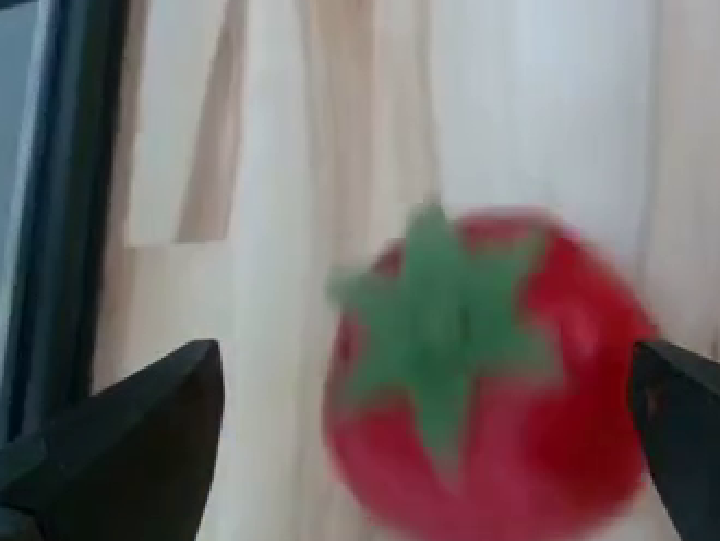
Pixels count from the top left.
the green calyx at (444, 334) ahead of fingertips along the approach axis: 0.016 metres
